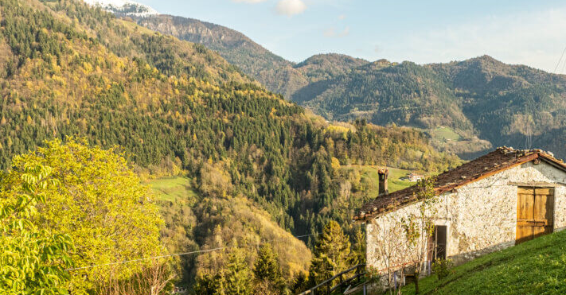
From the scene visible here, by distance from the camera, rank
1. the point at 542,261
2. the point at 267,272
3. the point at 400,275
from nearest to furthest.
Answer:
1. the point at 542,261
2. the point at 400,275
3. the point at 267,272

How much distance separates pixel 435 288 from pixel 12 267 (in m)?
14.3

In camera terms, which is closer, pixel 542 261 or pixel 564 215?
pixel 542 261

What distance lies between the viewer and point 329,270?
194 feet

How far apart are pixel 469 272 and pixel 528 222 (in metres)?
7.24

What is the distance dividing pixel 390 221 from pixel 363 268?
859 cm

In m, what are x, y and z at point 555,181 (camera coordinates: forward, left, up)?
(20.73, -14.63, -1.83)

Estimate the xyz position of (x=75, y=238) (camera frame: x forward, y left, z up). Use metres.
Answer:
(21.04, 10.21, -4.55)

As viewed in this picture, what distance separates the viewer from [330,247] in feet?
200

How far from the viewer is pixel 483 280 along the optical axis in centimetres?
1301

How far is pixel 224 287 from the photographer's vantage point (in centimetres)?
5697

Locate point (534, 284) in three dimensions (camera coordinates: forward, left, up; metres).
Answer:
(10.36, -6.83, -3.71)

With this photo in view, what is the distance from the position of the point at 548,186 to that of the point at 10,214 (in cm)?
2308

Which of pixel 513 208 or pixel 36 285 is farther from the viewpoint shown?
pixel 513 208

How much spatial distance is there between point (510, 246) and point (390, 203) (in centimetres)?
676

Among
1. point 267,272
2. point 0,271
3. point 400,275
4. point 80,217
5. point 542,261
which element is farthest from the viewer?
point 267,272

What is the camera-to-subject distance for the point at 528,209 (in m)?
20.8

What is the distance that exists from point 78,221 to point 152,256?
13.9 ft

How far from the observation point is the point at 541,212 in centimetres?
2073

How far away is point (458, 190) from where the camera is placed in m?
20.8

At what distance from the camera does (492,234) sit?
20.7m

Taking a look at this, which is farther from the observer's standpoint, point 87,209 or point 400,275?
point 87,209

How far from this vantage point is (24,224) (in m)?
7.78
